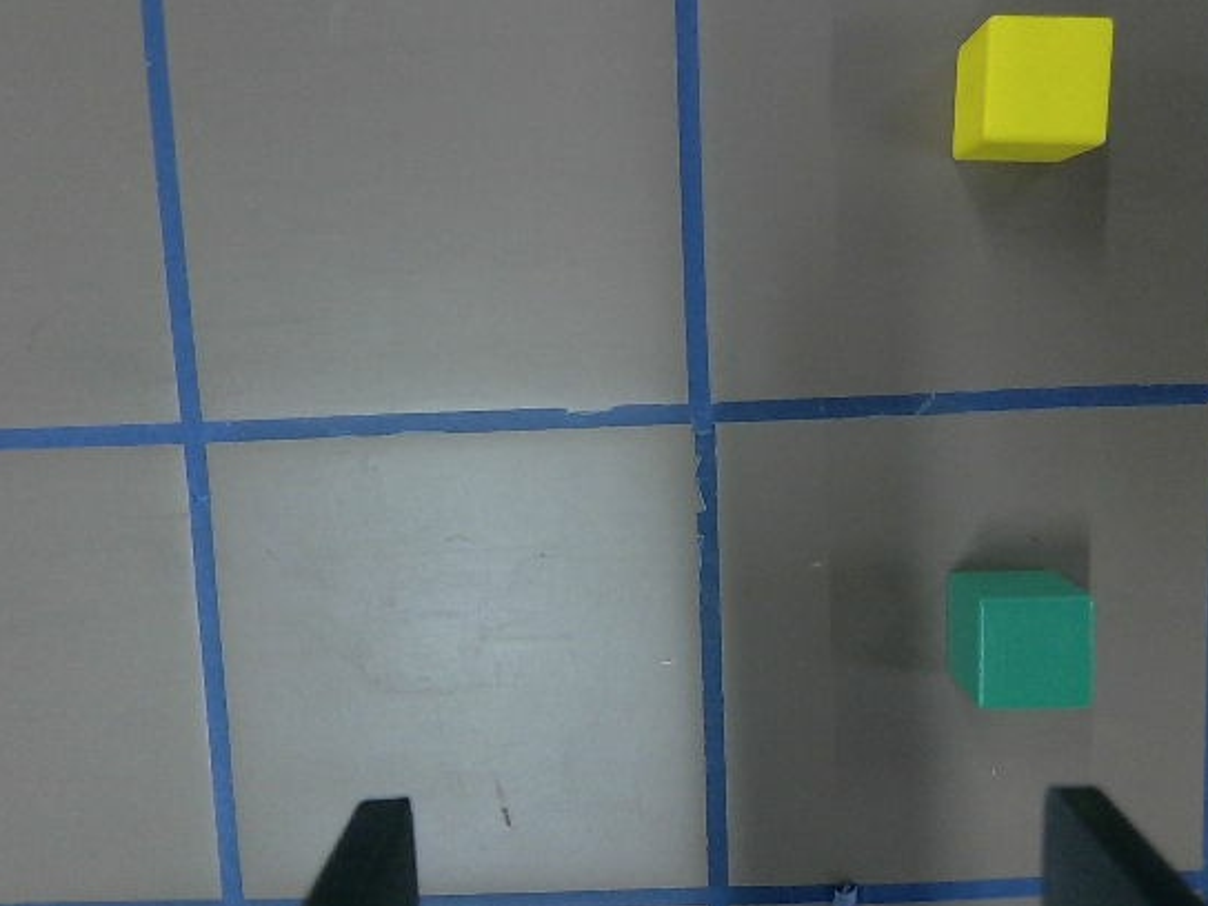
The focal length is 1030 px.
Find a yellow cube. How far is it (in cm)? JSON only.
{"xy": [1031, 74], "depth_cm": 41.4}
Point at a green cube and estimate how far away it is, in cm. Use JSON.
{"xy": [1018, 625], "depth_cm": 44.3}
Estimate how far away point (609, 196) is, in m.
0.469
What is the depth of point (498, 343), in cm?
47.8
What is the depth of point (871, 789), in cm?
50.0
